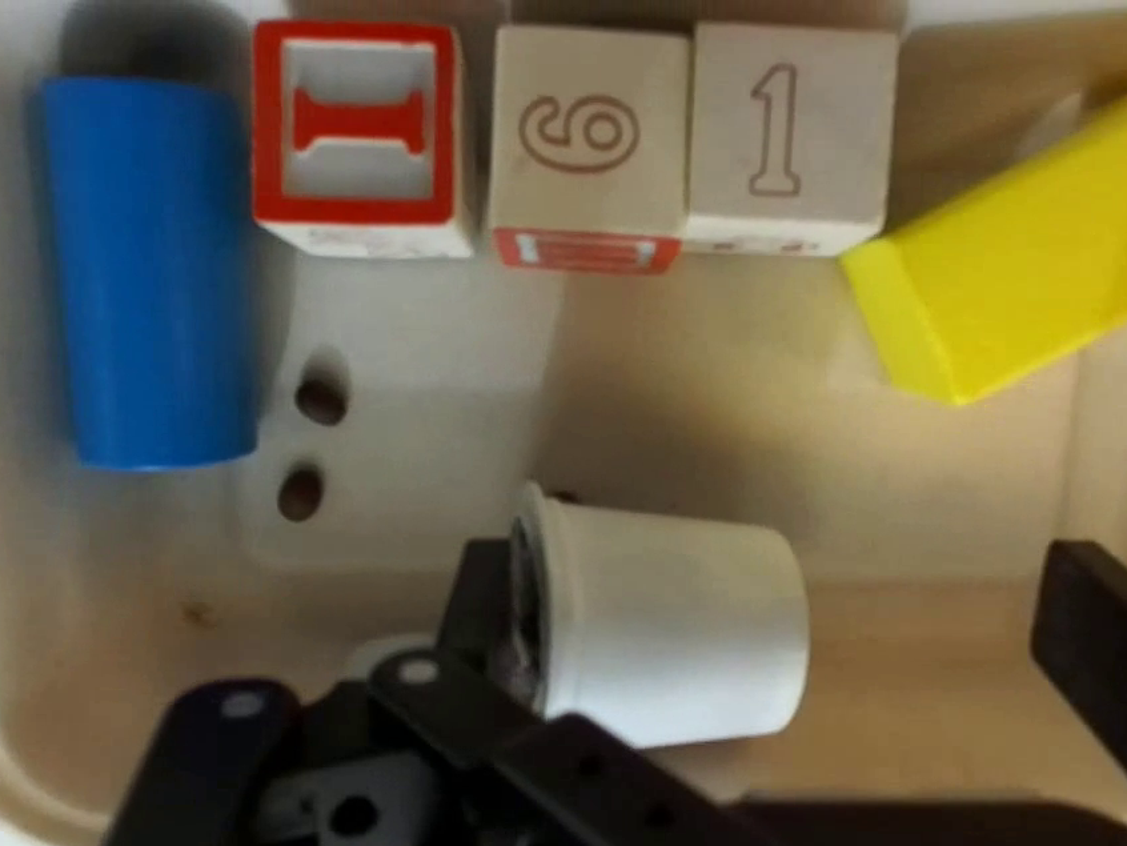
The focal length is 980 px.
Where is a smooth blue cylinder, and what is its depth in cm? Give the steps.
Pixel: (144, 135)
Edge pixels: (138, 78), (176, 468)
Span in pixels = sqrt((176 - 138)**2 + (468 - 78)**2) = 392 px
Physical span ~ 6.1 cm
Depth = focal length * physical span / span in pixels = 980 * 6.1 / 392 = 15.2 cm
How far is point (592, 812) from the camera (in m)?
0.085
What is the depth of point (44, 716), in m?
0.169
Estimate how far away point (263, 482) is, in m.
0.188
